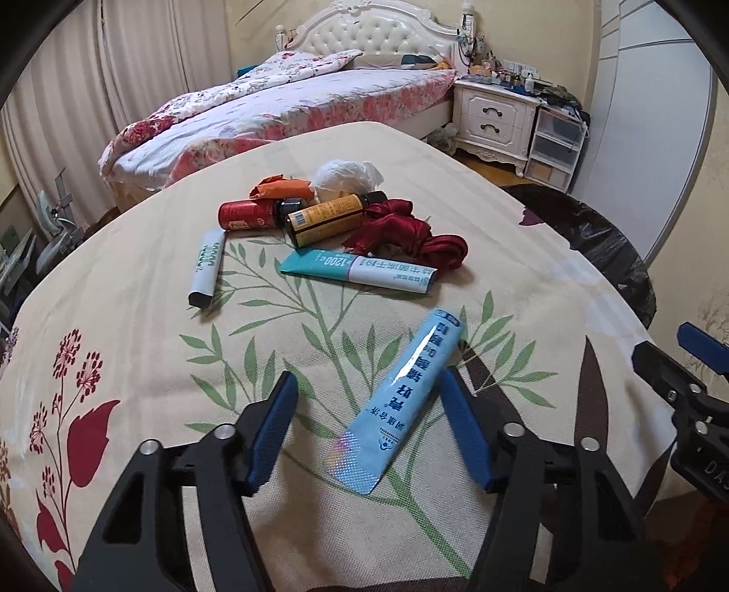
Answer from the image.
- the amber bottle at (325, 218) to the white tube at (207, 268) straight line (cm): 9
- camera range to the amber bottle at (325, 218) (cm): 17
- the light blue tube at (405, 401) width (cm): 2
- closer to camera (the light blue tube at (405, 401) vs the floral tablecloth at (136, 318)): light blue tube
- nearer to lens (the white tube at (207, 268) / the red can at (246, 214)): white tube
